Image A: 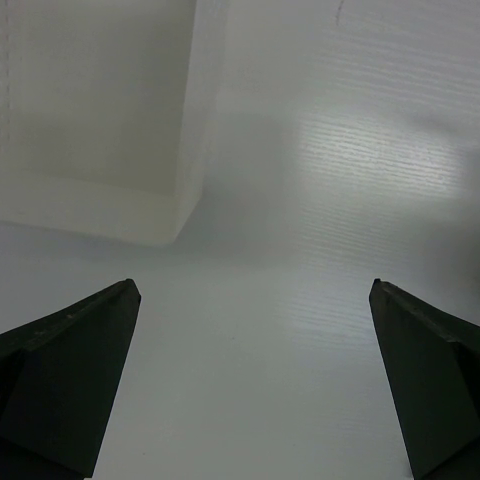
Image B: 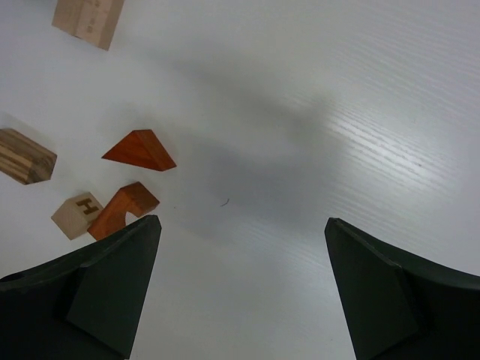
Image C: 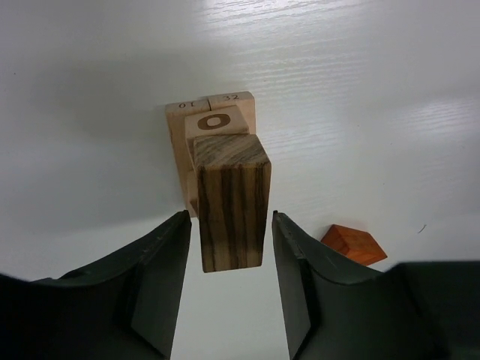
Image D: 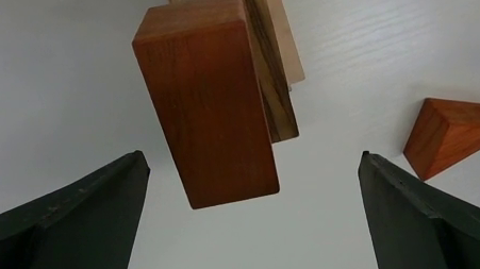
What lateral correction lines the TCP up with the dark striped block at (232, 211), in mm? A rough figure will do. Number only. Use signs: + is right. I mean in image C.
+2
